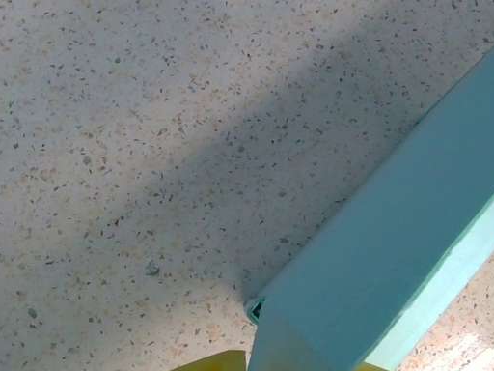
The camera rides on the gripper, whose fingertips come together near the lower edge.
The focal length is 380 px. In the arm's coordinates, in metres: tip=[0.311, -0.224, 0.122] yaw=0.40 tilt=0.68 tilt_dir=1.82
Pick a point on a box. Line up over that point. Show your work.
Box: at (428, 214)
Going straight down, the gripper lands at: (279, 369)
Offset right in the picture ≈ 0.038 m
Offset up in the picture ≈ 0.039 m
Picture right, in the arm's axes = (cos(yaw), sin(yaw)) = (cos(0.40), sin(0.40)) = (0.921, 0.389)
Picture up, in the arm's axes = (-sin(yaw), cos(yaw)) = (-0.389, 0.921)
Move = offset right × picture right + offset up × picture up = 0.038 × (0.921, 0.389) + 0.039 × (-0.389, 0.921) = (0.020, 0.051) m
Target = tip + move = (0.311, -0.224) + (0.020, 0.051) = (0.331, -0.173) m
Distance to move = √(0.020² + 0.051²) = 0.055 m
Lined up to begin with (within 0.02 m)? 0.055 ≥ 0.02, so no
